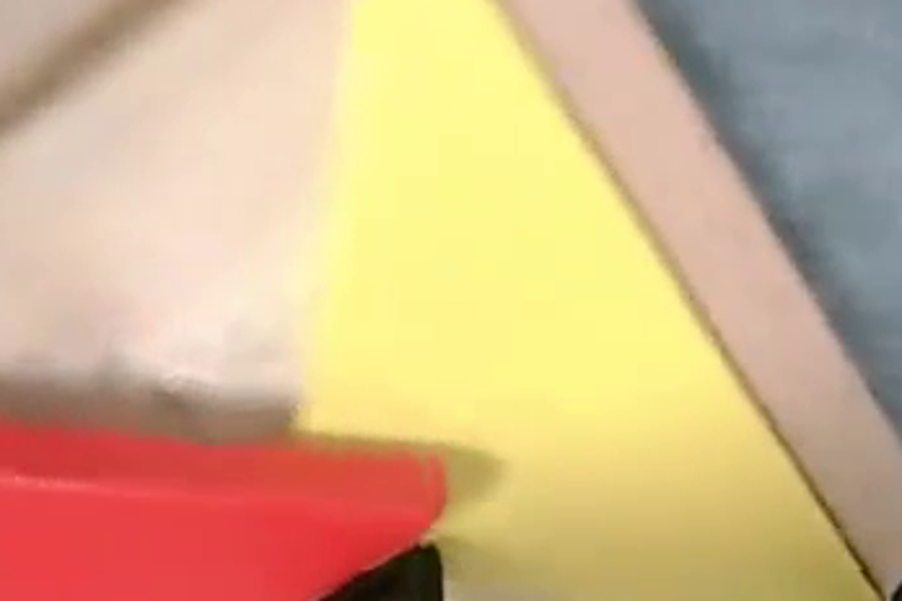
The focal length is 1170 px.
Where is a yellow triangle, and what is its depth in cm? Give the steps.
Location: (504, 325)
Edge pixels: (319, 432), (638, 228)
Apparent size = √((638 - 319)² + (432 - 228)²) = 379 px
True size ≈ 3.9 cm
Depth = focal length · true size / apparent size = 1170 · 3.9 / 379 = 12.0 cm
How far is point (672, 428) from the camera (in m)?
0.123
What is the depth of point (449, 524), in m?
0.125
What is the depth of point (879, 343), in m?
0.131
